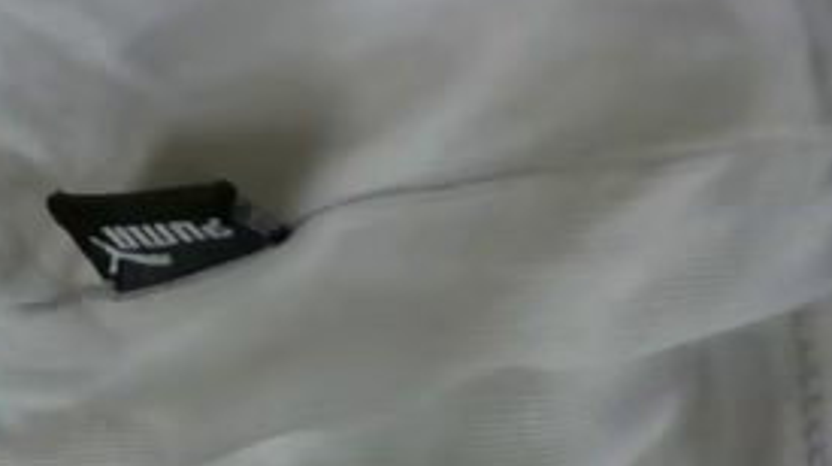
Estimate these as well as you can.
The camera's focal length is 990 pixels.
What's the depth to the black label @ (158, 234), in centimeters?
In this image, the depth of the black label @ (158, 234) is roughly 10.0 centimeters.
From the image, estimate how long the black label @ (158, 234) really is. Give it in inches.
Measured end to end, the black label @ (158, 234) is approximately 0.9 inches.
